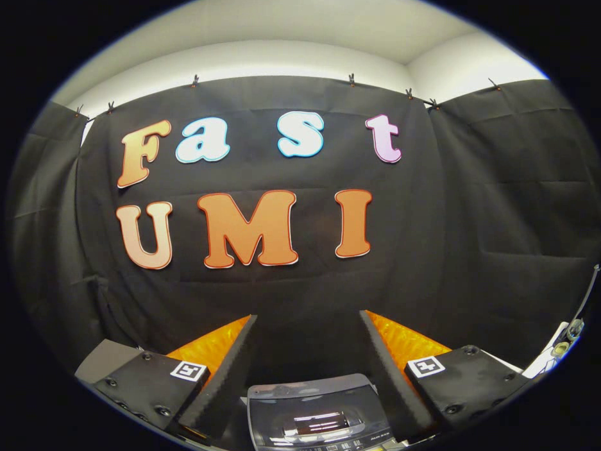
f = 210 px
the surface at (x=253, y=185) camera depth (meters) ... 0.753
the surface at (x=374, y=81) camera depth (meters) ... 0.955
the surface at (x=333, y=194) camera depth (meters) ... 0.817
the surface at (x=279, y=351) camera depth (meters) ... 0.780
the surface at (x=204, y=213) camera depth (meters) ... 0.709
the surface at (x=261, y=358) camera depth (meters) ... 0.765
